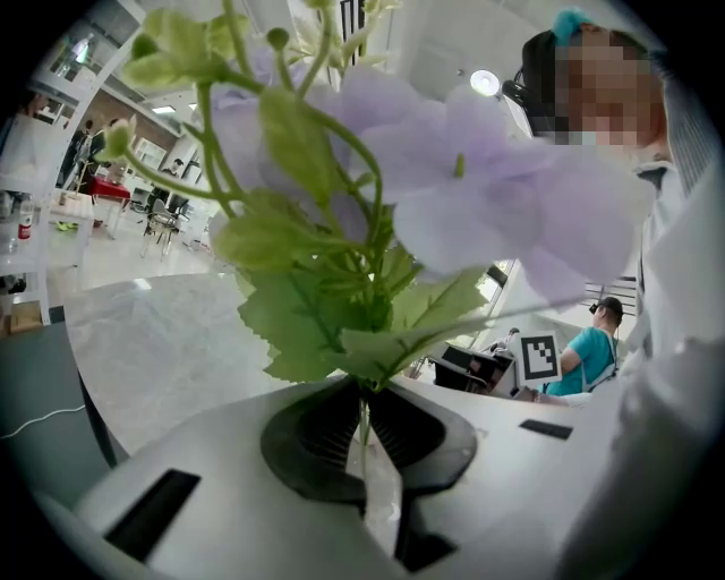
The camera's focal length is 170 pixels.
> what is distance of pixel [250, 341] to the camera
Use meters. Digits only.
0.328
